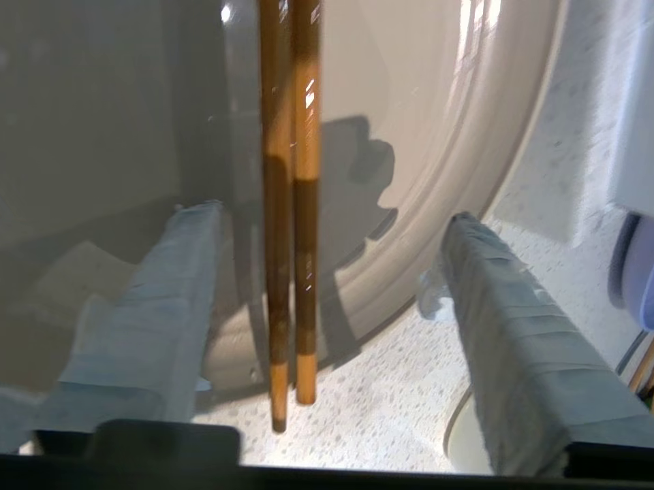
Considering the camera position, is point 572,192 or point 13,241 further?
point 572,192

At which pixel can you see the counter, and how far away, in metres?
(385,402), 0.257 metres

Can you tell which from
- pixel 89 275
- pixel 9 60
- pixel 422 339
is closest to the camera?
pixel 9 60

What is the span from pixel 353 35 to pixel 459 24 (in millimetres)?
47

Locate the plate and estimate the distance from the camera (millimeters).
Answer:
[58, 169], 112 millimeters

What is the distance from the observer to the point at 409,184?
18.3 centimetres

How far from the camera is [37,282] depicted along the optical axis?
114 millimetres

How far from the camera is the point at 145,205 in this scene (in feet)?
0.431

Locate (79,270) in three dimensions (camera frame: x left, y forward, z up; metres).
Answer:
(0.073, 0.124, -0.007)

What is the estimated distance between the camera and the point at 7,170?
10.3 cm

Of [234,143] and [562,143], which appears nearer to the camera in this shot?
[234,143]

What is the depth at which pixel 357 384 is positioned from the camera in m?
0.237

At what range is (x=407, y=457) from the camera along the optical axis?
0.293 m

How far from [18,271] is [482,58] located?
17.6 centimetres

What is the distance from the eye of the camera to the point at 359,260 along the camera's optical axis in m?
0.182

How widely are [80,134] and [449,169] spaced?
0.442 ft

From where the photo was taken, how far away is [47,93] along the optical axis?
10.4 cm

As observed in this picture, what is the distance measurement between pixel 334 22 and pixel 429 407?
0.234 metres

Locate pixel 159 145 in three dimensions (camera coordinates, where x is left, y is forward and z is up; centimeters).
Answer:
(4.9, 12.7, 2.9)

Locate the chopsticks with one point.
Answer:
[289,204]
